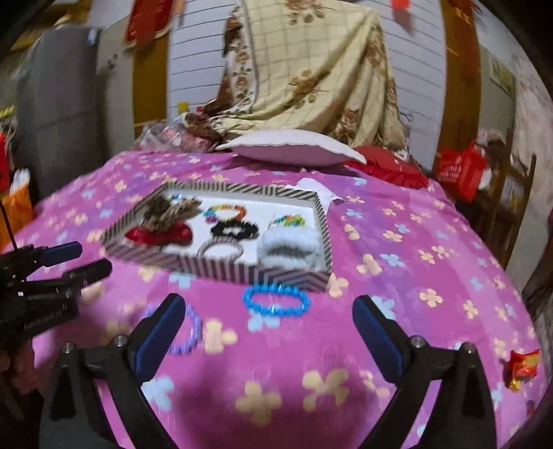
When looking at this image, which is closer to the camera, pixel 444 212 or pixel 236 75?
pixel 444 212

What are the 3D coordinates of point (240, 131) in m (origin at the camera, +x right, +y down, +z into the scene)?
(-0.120, -0.475, 0.878)

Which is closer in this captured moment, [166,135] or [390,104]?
[390,104]

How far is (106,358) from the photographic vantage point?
0.050 metres

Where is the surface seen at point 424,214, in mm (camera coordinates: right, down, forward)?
(429, -58, 459)

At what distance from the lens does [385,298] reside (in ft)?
0.755

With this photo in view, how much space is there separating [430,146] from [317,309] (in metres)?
1.341

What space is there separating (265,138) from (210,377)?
1.923ft

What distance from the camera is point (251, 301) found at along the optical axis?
8.88 inches

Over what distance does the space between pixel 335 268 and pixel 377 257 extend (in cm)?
8.4

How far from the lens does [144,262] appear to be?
254 millimetres

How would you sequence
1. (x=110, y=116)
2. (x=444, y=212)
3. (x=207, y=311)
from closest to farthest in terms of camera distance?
1. (x=207, y=311)
2. (x=444, y=212)
3. (x=110, y=116)

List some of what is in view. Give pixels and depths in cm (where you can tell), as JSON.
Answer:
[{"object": "red cushion", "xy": [391, 166], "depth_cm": 61.6}, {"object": "white paper", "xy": [318, 190]}, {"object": "white pillow", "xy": [290, 150], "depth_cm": 56.6}, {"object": "blue bead bracelet", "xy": [277, 301]}, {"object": "striped-rim tray", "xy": [221, 268], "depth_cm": 23.5}, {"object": "purple bead bracelet", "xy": [188, 332]}]

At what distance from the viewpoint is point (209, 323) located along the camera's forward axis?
0.202 metres

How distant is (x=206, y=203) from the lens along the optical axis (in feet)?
1.362

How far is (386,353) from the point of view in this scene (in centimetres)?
6.9

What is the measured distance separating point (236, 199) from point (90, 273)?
13.06 inches

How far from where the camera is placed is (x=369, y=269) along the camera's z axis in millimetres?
268
